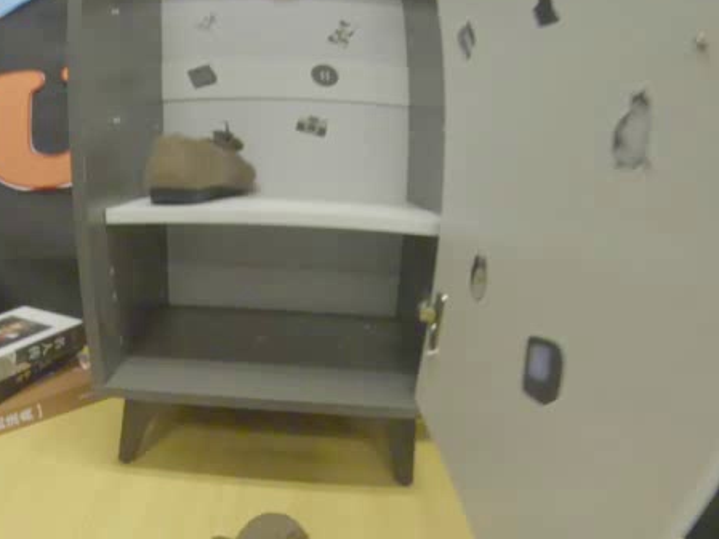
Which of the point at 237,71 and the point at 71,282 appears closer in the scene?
the point at 237,71

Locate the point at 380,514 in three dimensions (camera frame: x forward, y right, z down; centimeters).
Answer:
(54.0, 4.0, 31.9)

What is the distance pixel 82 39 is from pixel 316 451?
0.658 m

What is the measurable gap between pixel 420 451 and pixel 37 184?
87.9 centimetres

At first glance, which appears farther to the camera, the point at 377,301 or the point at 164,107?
the point at 377,301

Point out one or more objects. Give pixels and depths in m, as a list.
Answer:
- grey shoe cabinet [120,119]: 0.543 m

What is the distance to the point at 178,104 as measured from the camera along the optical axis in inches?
27.57

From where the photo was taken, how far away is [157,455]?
1.953ft

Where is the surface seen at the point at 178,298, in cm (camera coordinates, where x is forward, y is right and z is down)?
(81.4, -29.6, 5.1)

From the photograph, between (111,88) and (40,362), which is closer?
(111,88)

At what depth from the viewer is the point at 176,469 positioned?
0.569 meters

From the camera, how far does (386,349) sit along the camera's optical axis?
71.9 cm

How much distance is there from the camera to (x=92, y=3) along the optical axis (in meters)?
0.440

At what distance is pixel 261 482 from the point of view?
0.575 metres

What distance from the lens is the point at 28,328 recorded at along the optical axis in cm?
65.9

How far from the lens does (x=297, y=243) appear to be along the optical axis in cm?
82.6

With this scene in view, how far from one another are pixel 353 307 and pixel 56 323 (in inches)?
18.90

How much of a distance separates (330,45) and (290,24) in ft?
0.226
